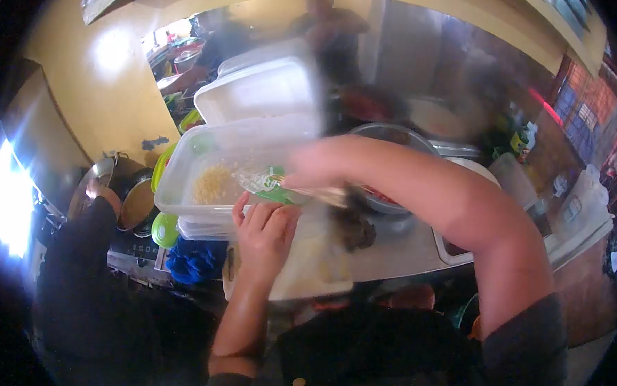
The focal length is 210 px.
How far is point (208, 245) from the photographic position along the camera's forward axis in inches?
18.91

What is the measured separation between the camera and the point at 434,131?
746 millimetres

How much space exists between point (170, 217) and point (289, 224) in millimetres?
409

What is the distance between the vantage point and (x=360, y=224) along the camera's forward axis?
514mm

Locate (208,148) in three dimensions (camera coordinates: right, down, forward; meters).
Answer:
(-0.303, -0.131, 0.583)

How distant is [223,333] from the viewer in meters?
0.274

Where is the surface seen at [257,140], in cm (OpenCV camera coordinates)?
(-13.2, -13.3, 52.7)

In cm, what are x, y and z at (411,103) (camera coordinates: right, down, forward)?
(45.5, -39.9, 81.4)

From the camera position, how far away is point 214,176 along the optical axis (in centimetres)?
49.2

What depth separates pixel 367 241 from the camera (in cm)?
51.4

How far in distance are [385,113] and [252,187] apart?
1.950 feet

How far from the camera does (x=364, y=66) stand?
108.1cm

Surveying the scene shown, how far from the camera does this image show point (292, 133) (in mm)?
504

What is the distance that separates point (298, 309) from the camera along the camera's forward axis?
45.5 centimetres
